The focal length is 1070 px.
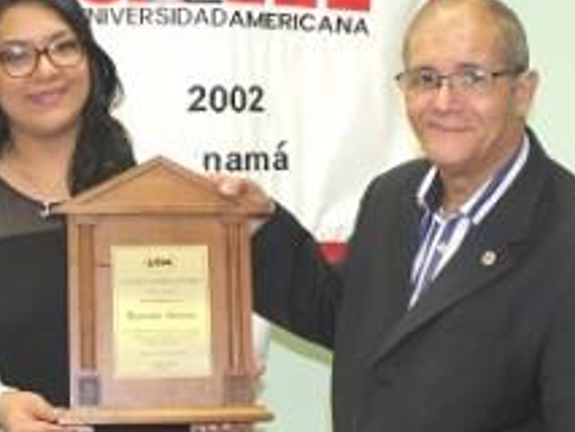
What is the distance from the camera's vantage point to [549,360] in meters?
1.49

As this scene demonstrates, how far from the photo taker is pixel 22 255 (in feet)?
6.22

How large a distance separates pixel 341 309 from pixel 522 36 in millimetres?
540

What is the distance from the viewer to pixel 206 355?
6.03ft

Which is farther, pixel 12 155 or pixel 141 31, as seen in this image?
pixel 141 31

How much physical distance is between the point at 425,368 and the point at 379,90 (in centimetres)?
126

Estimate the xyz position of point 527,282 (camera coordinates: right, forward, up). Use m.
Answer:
(0.34, 1.52, -0.09)

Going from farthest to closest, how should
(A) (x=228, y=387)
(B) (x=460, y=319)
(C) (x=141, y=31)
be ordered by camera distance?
1. (C) (x=141, y=31)
2. (A) (x=228, y=387)
3. (B) (x=460, y=319)

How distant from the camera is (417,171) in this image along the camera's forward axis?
186 centimetres

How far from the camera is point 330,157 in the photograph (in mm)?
2688

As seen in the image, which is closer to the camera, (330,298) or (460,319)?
(460,319)

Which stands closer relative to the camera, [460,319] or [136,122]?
[460,319]

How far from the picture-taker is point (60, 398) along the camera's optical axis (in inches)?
73.8

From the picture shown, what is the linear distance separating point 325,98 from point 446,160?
3.56 ft

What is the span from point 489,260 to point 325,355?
1704 mm

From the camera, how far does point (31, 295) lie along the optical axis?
1877 mm

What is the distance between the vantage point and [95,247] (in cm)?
180

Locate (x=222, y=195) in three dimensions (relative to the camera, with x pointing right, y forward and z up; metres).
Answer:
(-0.11, 1.85, 0.04)

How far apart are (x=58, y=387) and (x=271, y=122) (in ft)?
3.35

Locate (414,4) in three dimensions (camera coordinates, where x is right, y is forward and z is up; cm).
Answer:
(32, 271, 53)

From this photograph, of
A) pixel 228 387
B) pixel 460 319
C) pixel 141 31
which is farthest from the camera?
pixel 141 31

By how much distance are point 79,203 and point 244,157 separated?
36.5 inches

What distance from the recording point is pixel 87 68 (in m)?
1.98
